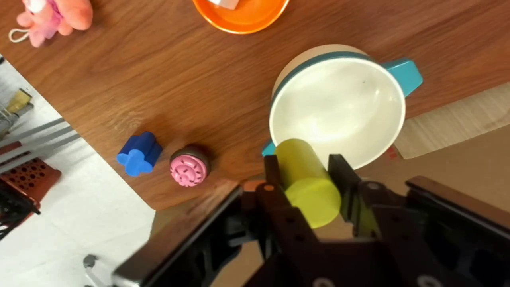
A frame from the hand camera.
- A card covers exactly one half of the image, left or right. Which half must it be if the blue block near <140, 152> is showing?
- right
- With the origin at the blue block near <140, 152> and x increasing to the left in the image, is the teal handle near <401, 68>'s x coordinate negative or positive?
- negative
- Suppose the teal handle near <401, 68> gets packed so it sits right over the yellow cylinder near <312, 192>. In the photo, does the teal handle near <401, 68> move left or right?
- left
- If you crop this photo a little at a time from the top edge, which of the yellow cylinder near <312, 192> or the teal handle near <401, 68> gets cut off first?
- the teal handle
